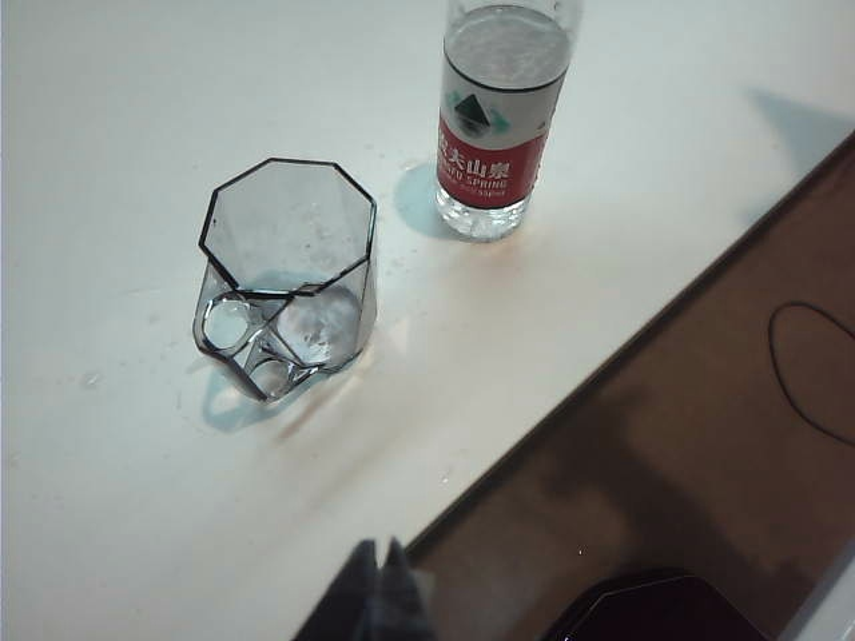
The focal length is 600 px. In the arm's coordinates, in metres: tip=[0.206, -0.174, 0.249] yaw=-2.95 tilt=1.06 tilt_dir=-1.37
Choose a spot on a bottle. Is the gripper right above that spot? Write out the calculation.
Bottle: pixel (497, 123)
Spot straight below the gripper: below the image
Gap right in the image ≈ 0.036 m
Gap up in the image ≈ 0.240 m
Image right, in the arm's axes = (cos(yaw), sin(yaw)) = (cos(-2.95), sin(-2.95)) = (-0.982, -0.190)
Image up, in the arm's axes = (-sin(yaw), cos(yaw)) = (0.190, -0.982)
Move = gap right × image right + gap up × image up = 0.036 × (-0.982, -0.190) + 0.240 × (0.190, -0.982) = (0.010, -0.243) m
New position = tip + move = (0.206, -0.174) + (0.010, -0.243) = (0.216, -0.417) m
Distance to move = √(0.010² + (-0.243)²) = 0.243 m
Lined up (within 0.02 m)? 0.243 ≥ 0.02, so no
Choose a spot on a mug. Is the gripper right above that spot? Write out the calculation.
Mug: pixel (287, 279)
Spot straight below the gripper: below the image
Gap right in the image ≈ -0.087 m
Gap up in the image ≈ 0.202 m
Image right, in the arm's axes = (cos(yaw), sin(yaw)) = (cos(-2.95), sin(-2.95)) = (-0.982, -0.190)
Image up, in the arm's axes = (-sin(yaw), cos(yaw)) = (0.190, -0.982)
Move = gap right × image right + gap up × image up = -0.087 × (-0.982, -0.190) + 0.202 × (0.190, -0.982) = (0.124, -0.182) m
New position = tip + move = (0.206, -0.174) + (0.124, -0.182) = (0.330, -0.356) m
Distance to move = √(0.124² + (-0.182)²) = 0.220 m
Lined up (within 0.02 m)? 0.220 ≥ 0.02, so no
